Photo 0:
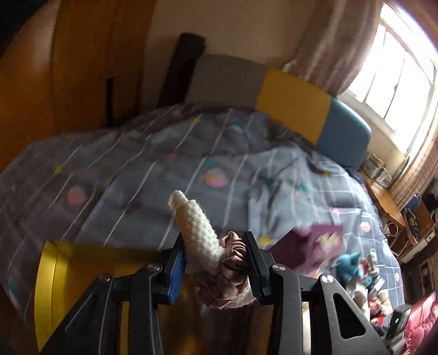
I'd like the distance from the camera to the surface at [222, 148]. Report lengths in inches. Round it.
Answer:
approx. 21 inches
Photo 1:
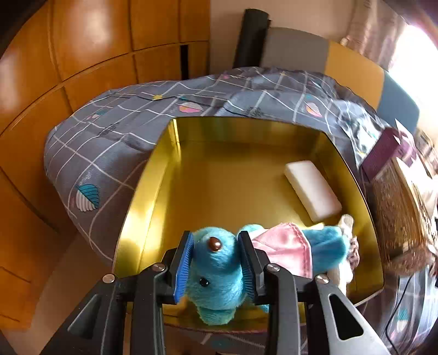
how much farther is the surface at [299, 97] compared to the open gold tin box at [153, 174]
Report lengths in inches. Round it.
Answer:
approx. 8 inches
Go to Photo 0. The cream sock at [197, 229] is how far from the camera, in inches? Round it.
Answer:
approx. 4 inches
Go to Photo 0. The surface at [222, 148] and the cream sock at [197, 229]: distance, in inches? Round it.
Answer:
approx. 18 inches
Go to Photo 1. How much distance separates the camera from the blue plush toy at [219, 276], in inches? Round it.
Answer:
approx. 4 inches
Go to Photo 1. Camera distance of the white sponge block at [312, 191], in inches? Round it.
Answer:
approx. 8 inches
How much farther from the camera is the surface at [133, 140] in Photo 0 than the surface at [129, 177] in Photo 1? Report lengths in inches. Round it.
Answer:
9 inches
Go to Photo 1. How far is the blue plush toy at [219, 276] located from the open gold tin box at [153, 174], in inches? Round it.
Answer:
approx. 6 inches
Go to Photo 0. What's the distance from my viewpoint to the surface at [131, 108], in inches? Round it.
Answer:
approx. 41 inches
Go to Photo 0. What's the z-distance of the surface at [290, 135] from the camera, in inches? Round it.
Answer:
approx. 30 inches
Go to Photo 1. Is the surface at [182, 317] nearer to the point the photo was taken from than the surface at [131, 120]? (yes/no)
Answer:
yes
